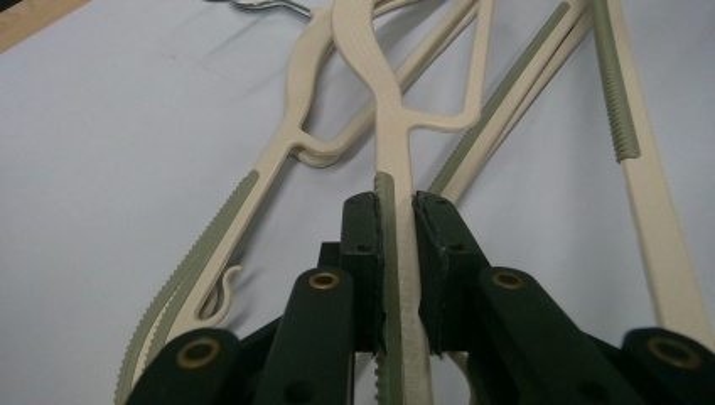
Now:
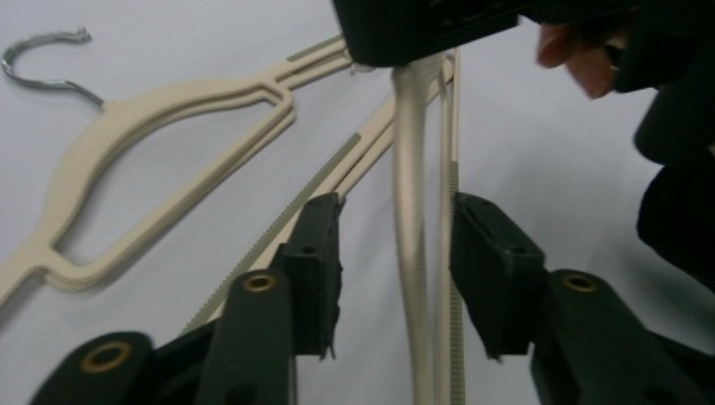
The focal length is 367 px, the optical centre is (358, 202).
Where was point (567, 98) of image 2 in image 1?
out of view
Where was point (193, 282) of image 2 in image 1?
[423, 154]
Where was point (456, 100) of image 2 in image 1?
out of view
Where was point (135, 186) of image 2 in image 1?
[352, 77]
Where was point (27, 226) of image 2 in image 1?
[276, 117]
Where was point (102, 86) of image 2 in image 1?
[302, 0]
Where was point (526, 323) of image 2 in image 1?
on the gripper
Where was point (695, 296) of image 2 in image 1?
out of view
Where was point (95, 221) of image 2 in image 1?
[326, 109]
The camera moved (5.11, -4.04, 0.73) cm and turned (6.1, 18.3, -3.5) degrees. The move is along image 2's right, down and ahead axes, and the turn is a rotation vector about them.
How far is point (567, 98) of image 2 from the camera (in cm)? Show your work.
In image 1: out of view, so can't triangulate
Depth by eye ≈ 31.0 cm
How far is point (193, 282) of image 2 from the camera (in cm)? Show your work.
In image 1: (423, 154)
Lens distortion: small
Without the rotation = (423, 154) rotated by (-6.1, -18.3, 3.5) degrees = (306, 194)
Disparity in x = 306 - 193 = 113 px
Pixels from centre = 306 - 358 = -52 px
Depth = (focal length * move right - pixels from centre * move ahead) / disparity = (367 * 5.11 - (-52) * 0.73) / 113 = (1875.37 - (-37.96)) / 113 = 1913.33 / 113 = 16.9 cm
